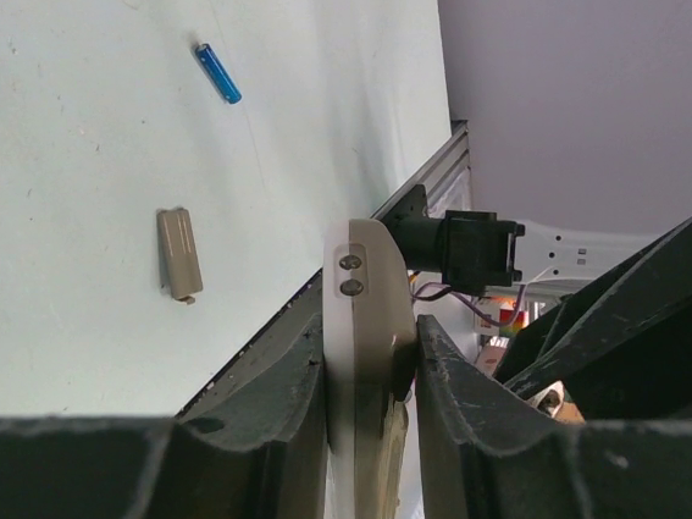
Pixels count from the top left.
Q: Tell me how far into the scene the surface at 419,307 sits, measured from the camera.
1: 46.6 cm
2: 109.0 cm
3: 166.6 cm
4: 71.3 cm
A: 4
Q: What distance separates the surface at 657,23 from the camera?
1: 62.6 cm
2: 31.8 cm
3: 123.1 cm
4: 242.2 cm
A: 1
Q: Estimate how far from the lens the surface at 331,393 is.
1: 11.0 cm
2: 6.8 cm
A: 1
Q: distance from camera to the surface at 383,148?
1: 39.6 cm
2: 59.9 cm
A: 2
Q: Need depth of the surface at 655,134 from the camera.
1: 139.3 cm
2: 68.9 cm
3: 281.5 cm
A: 2
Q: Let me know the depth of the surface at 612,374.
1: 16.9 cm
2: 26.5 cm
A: 1
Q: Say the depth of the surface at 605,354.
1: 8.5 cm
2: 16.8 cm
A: 2
